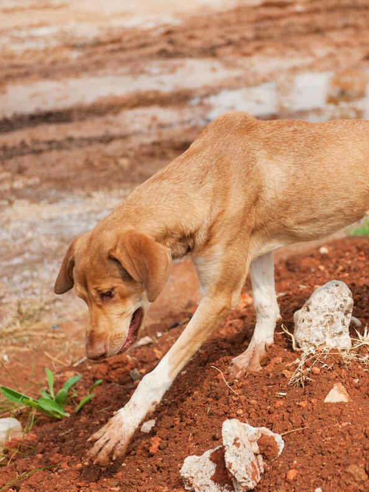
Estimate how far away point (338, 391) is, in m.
4.570
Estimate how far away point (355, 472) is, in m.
3.943
